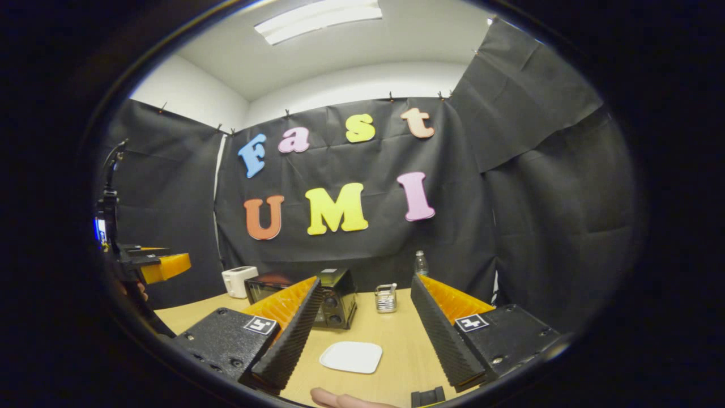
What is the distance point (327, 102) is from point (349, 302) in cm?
159.7

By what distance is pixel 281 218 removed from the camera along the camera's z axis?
1.04 metres

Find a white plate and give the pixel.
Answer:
(352, 357)

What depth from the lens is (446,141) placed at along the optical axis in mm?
998

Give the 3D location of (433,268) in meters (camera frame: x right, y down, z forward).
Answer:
(0.369, 0.366, 0.876)

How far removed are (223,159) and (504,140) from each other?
6.028ft

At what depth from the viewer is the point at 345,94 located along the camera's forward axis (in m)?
1.35

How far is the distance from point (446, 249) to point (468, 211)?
0.895ft

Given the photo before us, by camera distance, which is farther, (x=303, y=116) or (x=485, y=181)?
(x=303, y=116)

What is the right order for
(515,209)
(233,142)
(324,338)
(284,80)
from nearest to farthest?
(324,338), (515,209), (233,142), (284,80)

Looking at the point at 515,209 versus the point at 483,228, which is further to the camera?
the point at 483,228

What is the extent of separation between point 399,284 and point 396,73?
6.678ft

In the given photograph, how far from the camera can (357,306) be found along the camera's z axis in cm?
64.7

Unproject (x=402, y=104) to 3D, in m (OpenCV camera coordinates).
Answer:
(0.281, -0.866, 1.113)

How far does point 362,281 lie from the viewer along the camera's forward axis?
3.005 feet

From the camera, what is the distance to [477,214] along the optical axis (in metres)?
0.87

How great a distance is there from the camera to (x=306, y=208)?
1.05 metres

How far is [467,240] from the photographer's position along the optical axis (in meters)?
0.86
